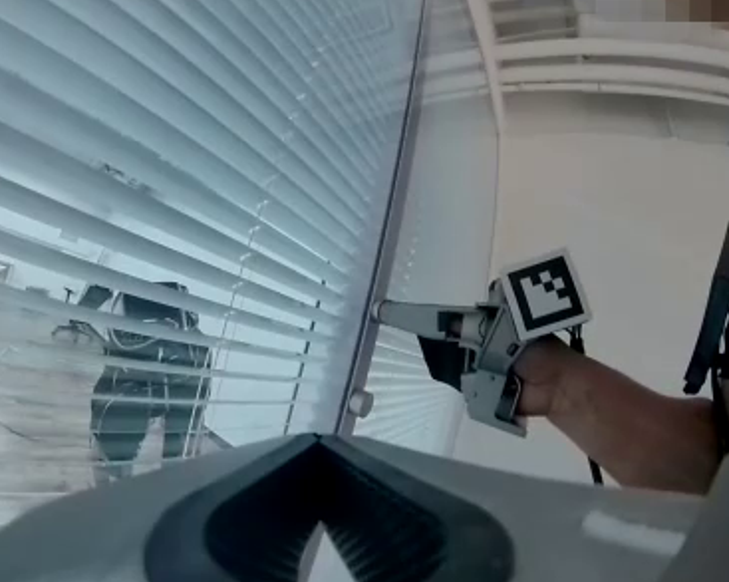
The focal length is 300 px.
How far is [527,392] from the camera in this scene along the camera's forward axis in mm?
253

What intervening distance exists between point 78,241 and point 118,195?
3.4 centimetres

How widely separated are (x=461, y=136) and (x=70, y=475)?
3.223 ft

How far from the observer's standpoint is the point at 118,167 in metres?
0.124

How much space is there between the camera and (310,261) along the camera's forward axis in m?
0.282

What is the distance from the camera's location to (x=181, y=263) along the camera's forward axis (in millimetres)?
171

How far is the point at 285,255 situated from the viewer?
25.3cm

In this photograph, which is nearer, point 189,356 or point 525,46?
point 189,356

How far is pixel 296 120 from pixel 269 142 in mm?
43

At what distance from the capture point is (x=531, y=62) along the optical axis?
1495mm

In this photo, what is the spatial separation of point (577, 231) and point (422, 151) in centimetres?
130.7

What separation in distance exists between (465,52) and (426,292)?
849mm

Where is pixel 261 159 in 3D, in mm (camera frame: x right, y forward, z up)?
(-80, 216, 105)

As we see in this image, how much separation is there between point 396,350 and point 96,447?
419 mm

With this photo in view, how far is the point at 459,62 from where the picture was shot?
0.766 meters

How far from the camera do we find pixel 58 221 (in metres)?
0.101

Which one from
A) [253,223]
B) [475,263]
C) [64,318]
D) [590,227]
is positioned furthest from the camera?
[590,227]

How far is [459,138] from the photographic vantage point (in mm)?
772

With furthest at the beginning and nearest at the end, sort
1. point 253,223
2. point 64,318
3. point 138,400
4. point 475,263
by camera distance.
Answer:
point 475,263 → point 253,223 → point 138,400 → point 64,318

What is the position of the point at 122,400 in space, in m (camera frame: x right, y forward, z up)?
(-0.146, 0.142, -0.070)

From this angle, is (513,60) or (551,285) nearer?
(551,285)

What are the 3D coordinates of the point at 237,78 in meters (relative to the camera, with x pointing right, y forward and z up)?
(-0.090, 0.182, 0.161)

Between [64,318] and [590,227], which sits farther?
[590,227]
